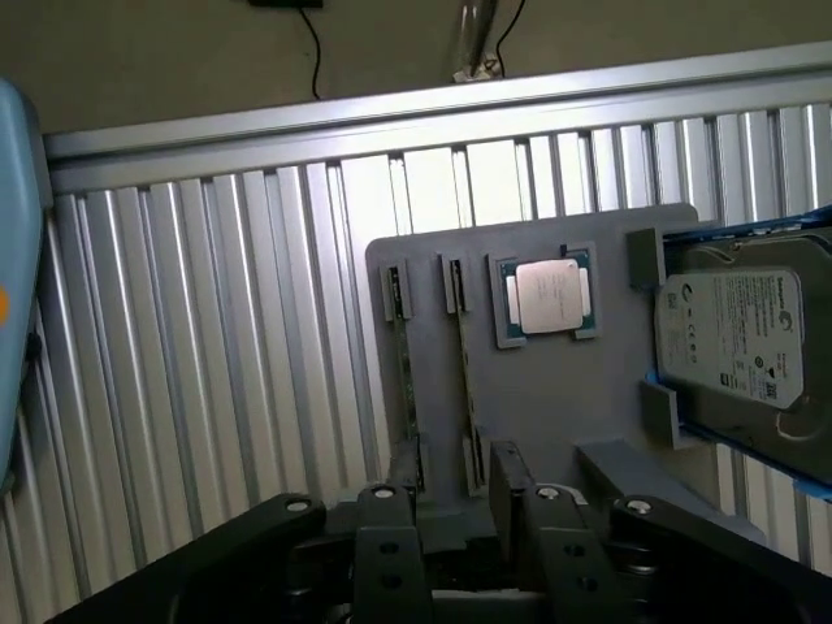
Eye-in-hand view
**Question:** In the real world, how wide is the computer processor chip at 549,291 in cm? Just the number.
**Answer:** 3.8

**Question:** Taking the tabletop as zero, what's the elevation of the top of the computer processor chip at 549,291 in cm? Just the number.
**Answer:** 2.2

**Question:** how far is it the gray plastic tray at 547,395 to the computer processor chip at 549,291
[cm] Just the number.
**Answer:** 6.7

